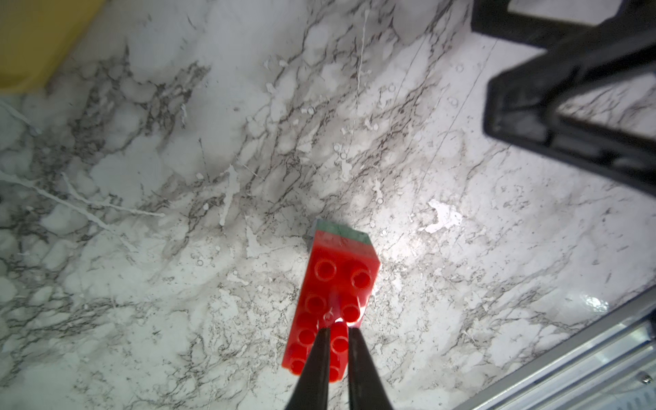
For alignment with the yellow plastic tray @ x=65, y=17, how much vertical motion in the tool frame does the gripper need? In cm, please. No need to be exact. 12 up
How big is the sideways gap from the hand to the yellow plastic tray, and which way? In cm, please. No need to be exact. 18 left
How far is the yellow plastic tray in front of your fingers, counting only the direction they point? In cm, please. No need to be exact. 13
